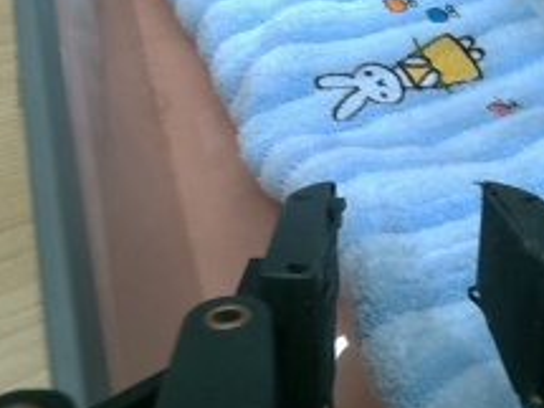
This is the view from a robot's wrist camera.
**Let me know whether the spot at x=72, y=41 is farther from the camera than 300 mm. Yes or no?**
no

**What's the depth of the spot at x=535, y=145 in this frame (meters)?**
Roughly 0.157 m.

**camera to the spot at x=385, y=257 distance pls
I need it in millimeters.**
About 131 mm.

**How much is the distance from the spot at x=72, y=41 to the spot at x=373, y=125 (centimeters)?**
Best guess: 8.7 cm.

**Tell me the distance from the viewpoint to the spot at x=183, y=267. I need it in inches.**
It's about 7.1 in away.

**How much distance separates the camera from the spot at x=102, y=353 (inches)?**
I'd say 3.9 in.

